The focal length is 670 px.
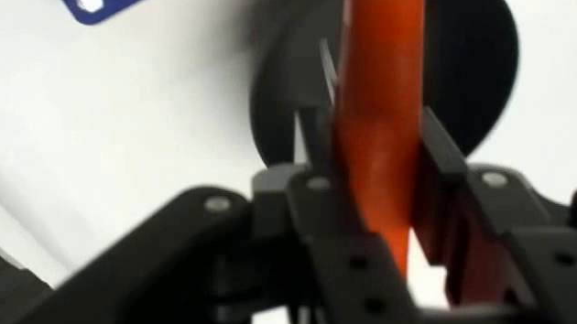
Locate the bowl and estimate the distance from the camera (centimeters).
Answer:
(474, 49), 36.7 centimeters

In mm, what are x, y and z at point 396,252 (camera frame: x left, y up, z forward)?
(-24, -21, 155)

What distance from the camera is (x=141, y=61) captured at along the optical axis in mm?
362

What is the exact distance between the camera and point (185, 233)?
11.0 cm

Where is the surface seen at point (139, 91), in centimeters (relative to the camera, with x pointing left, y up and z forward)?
(8.3, 3.9, 37.0)

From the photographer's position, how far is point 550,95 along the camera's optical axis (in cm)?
45.3

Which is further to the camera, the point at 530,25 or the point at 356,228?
the point at 530,25

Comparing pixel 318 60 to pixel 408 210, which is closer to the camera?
pixel 408 210

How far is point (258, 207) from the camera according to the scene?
5.05 inches

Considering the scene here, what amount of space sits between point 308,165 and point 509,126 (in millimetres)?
349

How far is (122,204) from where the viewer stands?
40.6 centimetres

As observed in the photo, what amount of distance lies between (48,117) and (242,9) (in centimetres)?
12.2

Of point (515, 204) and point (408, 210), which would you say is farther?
point (408, 210)

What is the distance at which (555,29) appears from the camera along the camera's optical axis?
0.43 metres

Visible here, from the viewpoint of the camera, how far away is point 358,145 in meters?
0.15

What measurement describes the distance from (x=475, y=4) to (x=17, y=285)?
4.815ft

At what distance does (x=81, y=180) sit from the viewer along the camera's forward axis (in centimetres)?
39.0

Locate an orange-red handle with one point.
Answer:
(381,55)

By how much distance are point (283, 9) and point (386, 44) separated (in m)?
0.23
